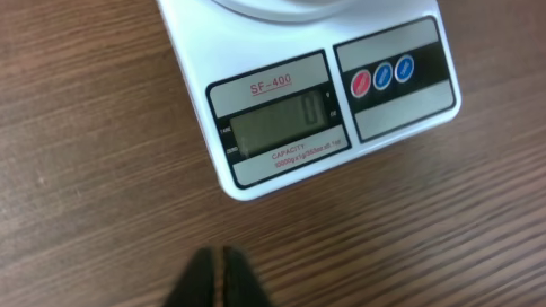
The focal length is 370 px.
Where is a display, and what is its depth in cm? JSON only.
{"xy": [274, 124], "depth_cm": 18.8}
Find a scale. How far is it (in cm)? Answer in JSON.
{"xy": [317, 68], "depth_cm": 19.3}
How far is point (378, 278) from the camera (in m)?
0.214
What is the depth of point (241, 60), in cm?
18.4
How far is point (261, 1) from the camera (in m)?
0.174
